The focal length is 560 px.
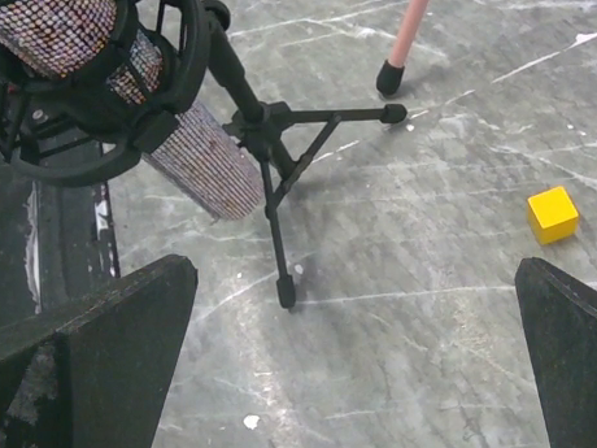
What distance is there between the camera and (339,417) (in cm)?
35.5

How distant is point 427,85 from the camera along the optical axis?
455mm

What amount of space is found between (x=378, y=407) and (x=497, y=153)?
0.656 feet

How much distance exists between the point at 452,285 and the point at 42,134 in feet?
0.85

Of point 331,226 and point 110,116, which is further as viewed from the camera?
point 331,226

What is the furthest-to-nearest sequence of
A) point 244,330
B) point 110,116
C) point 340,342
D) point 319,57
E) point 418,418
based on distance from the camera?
point 319,57 → point 244,330 → point 340,342 → point 418,418 → point 110,116

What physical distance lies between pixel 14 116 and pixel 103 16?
0.182 ft

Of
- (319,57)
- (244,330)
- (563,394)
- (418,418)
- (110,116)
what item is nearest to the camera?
(563,394)

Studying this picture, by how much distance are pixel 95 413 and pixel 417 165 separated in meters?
0.35

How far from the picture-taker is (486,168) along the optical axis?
40.2 centimetres

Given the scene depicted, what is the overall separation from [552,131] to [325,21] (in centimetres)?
24.3

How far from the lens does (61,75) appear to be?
7.72 inches

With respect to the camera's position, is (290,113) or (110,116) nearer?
(110,116)

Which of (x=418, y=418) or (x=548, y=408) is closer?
(x=548, y=408)

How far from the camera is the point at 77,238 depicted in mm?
491

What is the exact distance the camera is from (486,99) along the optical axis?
430 mm

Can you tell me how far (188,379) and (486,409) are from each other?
0.652 ft

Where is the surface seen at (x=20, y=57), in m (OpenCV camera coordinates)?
(-0.090, -0.055, 0.194)

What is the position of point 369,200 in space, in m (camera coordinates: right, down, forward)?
(0.054, -0.018, 0.421)

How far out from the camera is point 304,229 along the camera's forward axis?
42.7 cm

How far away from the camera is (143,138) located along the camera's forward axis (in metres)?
0.21

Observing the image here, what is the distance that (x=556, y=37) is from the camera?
437 mm

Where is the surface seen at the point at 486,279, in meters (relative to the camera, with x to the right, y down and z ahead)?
(0.125, 0.037, 0.364)
